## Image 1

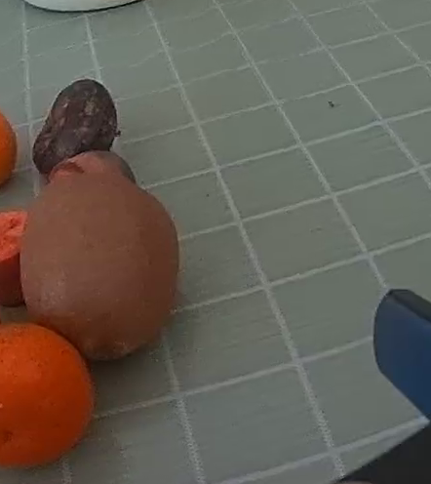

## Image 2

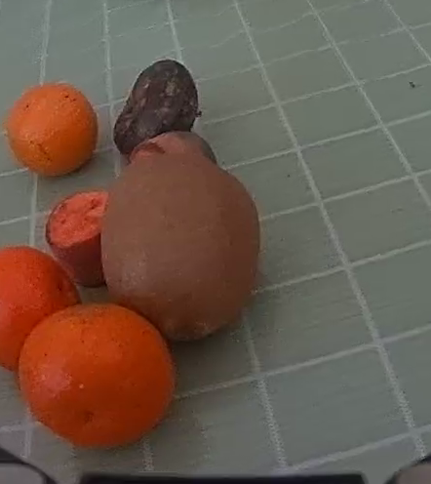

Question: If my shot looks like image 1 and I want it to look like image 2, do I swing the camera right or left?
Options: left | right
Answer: left

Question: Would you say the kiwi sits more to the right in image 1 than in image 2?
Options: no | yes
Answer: no

